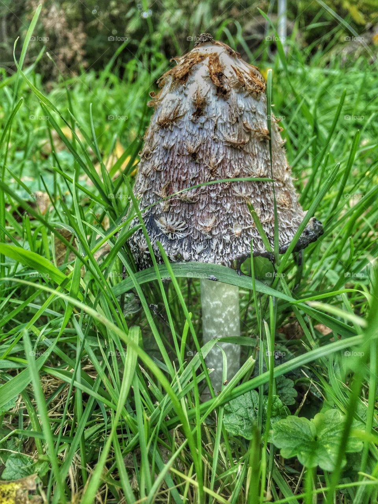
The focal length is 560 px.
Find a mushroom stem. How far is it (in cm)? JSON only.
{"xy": [221, 327], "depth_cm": 24.8}
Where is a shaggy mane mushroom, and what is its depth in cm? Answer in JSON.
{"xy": [214, 151], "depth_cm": 20.9}
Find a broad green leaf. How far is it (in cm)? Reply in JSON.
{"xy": [313, 438], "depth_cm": 18.3}
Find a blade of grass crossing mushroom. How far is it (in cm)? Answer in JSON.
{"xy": [277, 372], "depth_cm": 18.6}
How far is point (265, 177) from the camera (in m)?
0.22
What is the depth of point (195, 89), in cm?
20.9
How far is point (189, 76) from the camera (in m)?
0.21
